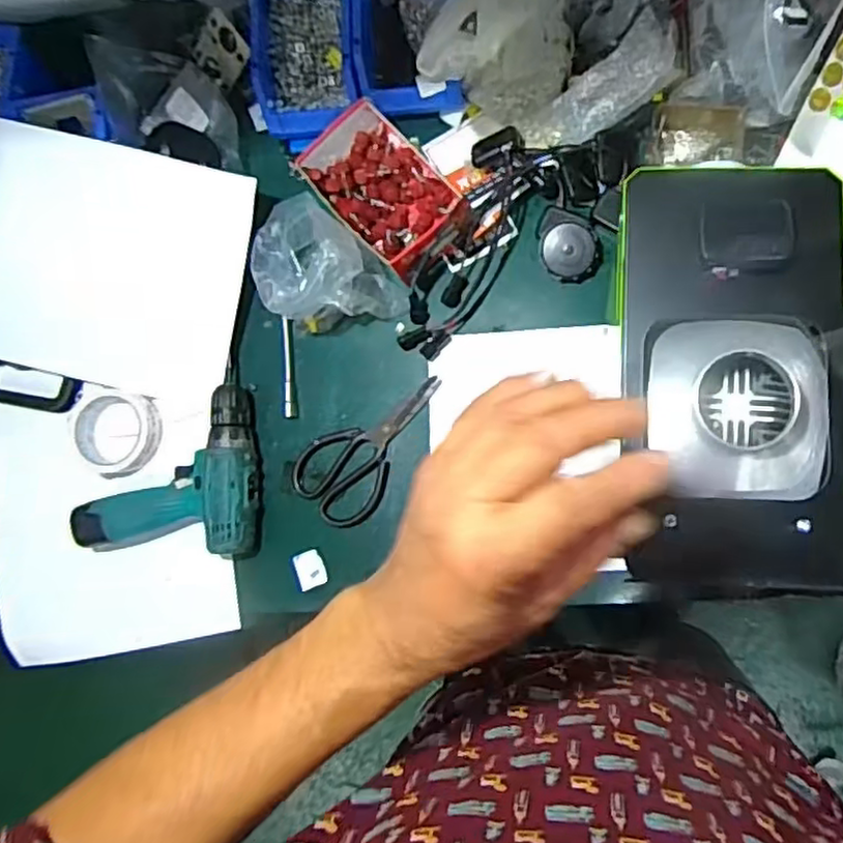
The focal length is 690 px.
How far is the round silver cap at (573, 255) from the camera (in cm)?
76.4
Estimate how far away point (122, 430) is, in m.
0.765
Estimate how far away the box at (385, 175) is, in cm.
76.6
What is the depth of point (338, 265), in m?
0.692
